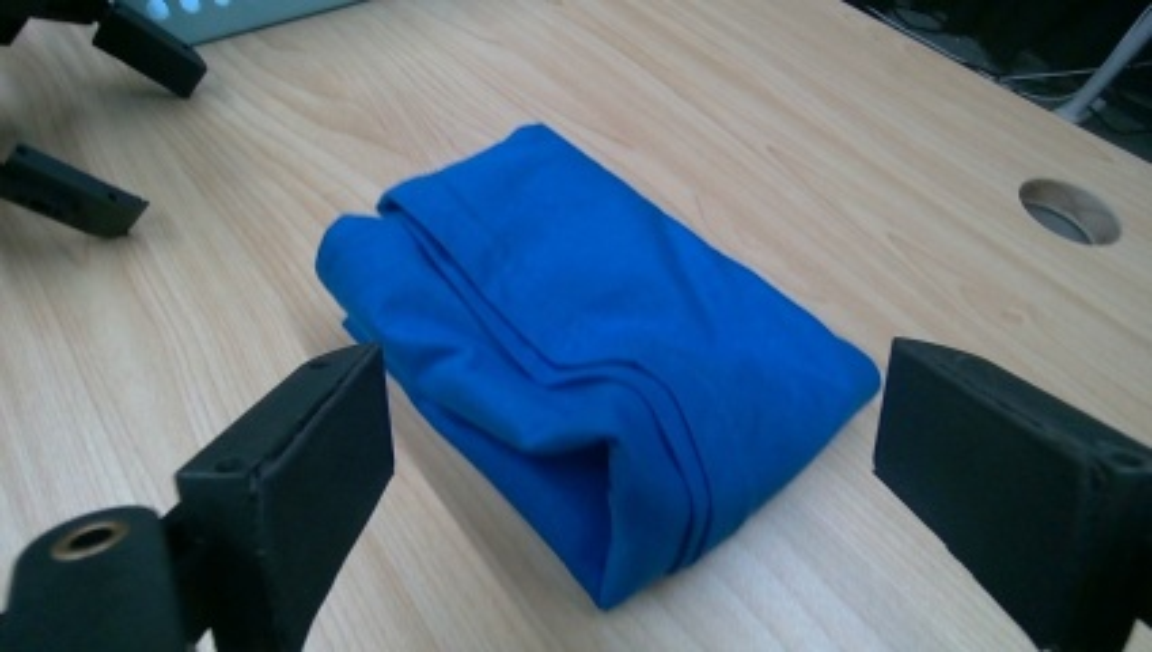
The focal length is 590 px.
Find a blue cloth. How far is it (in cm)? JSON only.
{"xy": [634, 384], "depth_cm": 16.3}
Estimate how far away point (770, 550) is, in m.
0.188
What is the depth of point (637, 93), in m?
0.328
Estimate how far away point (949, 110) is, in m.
0.350
